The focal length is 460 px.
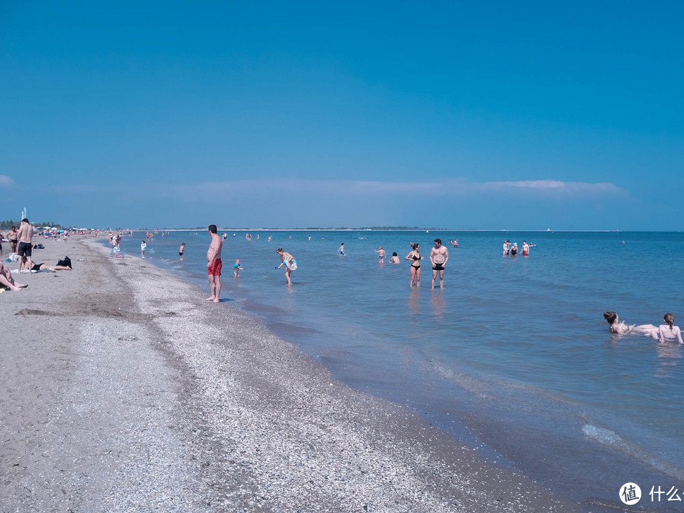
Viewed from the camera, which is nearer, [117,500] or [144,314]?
[117,500]

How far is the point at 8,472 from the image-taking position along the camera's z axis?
3.59 meters

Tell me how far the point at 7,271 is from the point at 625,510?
1554 centimetres

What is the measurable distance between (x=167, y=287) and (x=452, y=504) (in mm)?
15244

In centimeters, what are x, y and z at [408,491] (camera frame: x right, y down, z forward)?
(53, 188, 363)

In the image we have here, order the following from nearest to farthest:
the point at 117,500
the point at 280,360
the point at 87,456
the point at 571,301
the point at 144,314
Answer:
the point at 117,500
the point at 87,456
the point at 280,360
the point at 144,314
the point at 571,301

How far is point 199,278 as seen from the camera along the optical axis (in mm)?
22863

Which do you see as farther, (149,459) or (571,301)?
(571,301)

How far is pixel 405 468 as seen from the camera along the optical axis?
158 inches

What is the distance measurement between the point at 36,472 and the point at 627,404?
6.60m

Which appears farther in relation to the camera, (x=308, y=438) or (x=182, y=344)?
(x=182, y=344)

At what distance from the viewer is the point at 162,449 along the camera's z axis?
406cm

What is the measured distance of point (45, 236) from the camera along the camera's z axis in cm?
6835

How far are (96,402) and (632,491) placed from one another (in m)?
5.35

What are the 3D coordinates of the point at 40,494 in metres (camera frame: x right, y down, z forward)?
(-2.16, 1.71, 3.34)

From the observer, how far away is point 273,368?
23.2 feet

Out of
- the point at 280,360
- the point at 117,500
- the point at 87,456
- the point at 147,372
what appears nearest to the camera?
the point at 117,500

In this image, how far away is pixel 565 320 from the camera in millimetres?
11796

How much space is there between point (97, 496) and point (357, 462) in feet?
6.66

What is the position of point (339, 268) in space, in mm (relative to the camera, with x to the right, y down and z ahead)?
(-143, 769, 29455)

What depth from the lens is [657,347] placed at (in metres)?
8.96

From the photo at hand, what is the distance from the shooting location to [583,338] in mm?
9828

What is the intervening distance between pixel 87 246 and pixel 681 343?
50.4m
